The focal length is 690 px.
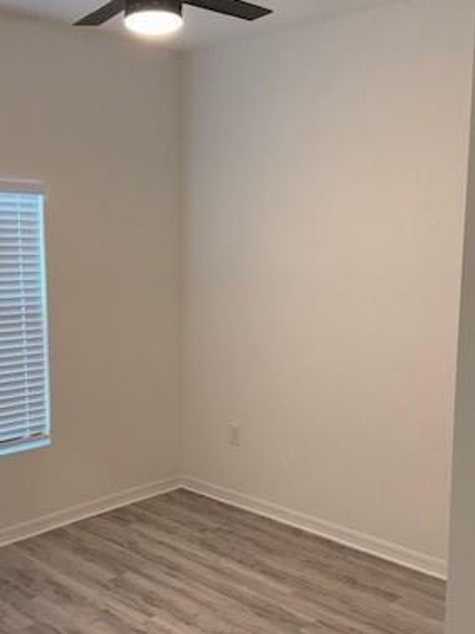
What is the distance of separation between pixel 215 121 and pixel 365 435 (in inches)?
83.0

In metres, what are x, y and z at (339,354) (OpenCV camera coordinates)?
(0.56, 0.21, 3.82)

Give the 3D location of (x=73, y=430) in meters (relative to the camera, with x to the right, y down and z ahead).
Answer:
(-0.98, 0.67, 4.06)

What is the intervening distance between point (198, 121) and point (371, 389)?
6.65ft

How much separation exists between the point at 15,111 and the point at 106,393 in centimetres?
169

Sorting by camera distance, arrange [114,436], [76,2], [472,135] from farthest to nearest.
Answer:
[114,436], [76,2], [472,135]

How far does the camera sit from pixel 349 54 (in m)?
3.64

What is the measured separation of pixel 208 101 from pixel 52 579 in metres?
2.91

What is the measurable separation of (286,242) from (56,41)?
1668 millimetres

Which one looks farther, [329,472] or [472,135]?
[329,472]

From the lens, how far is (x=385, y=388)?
12.0 feet

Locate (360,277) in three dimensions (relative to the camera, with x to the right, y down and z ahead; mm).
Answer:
(651, -207, 3701)

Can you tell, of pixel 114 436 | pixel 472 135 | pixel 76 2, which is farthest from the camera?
pixel 114 436

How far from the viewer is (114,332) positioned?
4248 millimetres

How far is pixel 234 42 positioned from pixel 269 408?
218 centimetres

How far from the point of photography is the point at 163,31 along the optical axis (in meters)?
2.61

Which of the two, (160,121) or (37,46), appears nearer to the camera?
(37,46)

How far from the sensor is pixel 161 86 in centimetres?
438

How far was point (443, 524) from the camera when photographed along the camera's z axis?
3450 millimetres

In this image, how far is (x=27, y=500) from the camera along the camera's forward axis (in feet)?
12.7

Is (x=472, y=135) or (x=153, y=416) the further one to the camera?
(x=153, y=416)

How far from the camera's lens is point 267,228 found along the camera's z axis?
4.10 m

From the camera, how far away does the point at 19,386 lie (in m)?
3.82
